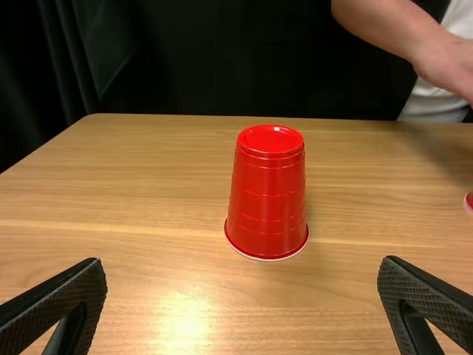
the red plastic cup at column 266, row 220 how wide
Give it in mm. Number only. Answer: 72
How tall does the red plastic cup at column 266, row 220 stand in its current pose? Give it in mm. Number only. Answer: 114
